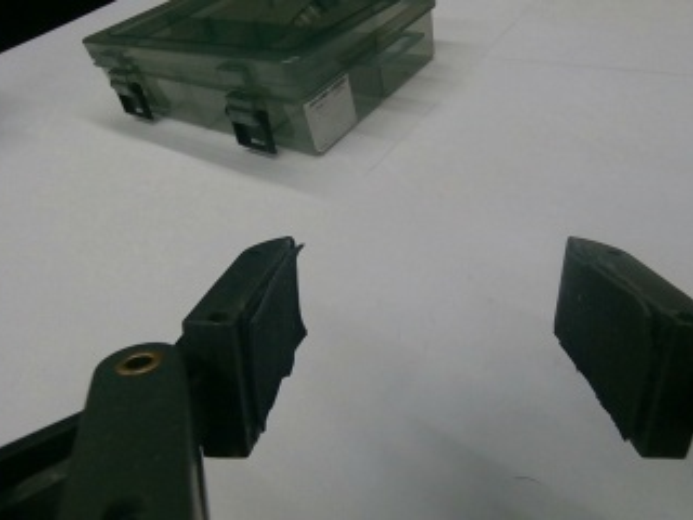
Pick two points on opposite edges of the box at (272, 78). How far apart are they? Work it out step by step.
True size ≈ 19.0 cm
Opposite edges: (109, 78), (408, 78)
Size in pixels = 408 - 109 = 299 px
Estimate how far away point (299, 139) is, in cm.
24.6
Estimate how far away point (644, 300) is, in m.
0.076
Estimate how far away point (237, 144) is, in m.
0.273
